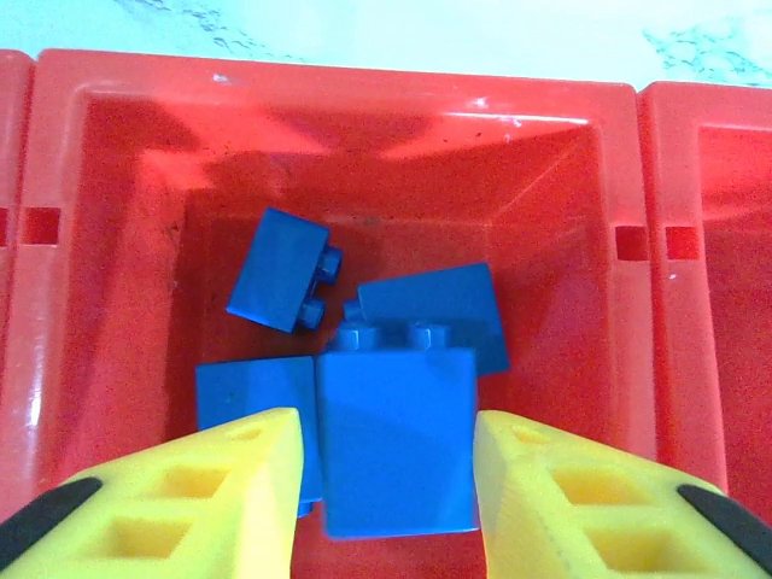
1. Reading the scene right to left like a line of text, which comes first, the blue lego at 291,258 or the small blue plastic brick at 456,298?
the small blue plastic brick
2. Which should a helper touch first if told to work through the objects from right to left in this photo, the blue lego at 291,258 or the small blue plastic brick at 456,298?
the small blue plastic brick
